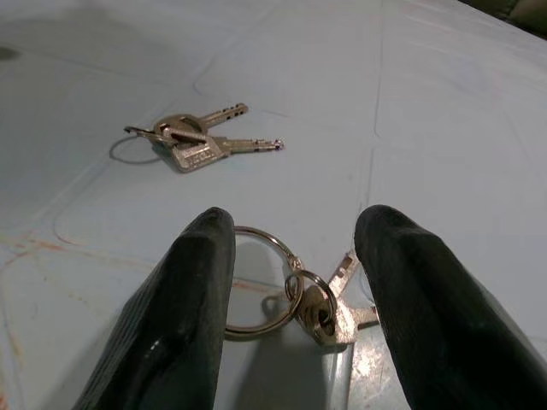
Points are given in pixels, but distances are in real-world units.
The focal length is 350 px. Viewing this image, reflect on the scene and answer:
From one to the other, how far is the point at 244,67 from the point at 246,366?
0.173 m

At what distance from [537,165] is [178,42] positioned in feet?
0.792

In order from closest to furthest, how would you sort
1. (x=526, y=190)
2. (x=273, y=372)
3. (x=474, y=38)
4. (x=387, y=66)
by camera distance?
1. (x=273, y=372)
2. (x=526, y=190)
3. (x=387, y=66)
4. (x=474, y=38)

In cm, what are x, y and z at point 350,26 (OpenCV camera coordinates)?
(7.6, -16.6, 33.2)

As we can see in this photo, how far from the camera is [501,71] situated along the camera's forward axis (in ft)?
1.180

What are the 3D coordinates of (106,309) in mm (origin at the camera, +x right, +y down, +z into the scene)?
(-47, 31, 99)

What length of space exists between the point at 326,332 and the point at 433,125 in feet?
0.561

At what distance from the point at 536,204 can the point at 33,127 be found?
244mm

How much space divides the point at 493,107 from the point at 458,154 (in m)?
0.108

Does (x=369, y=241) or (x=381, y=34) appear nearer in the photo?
(x=369, y=241)

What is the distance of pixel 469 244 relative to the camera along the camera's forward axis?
0.150 metres

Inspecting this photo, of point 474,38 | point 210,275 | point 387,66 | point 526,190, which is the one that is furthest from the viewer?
point 474,38

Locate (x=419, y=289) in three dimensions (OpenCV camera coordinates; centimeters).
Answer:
(2.8, 1.7, 6.6)

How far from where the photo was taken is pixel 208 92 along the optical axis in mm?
183

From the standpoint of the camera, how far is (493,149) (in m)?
0.222

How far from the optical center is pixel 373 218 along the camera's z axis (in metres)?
0.106

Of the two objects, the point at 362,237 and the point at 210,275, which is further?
the point at 362,237

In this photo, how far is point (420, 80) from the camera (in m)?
0.275

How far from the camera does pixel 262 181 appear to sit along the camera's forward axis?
0.477 feet

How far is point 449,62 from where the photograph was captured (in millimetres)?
334

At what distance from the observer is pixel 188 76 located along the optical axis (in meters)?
0.189

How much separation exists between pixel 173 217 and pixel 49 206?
0.040 metres

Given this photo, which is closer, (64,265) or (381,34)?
(64,265)
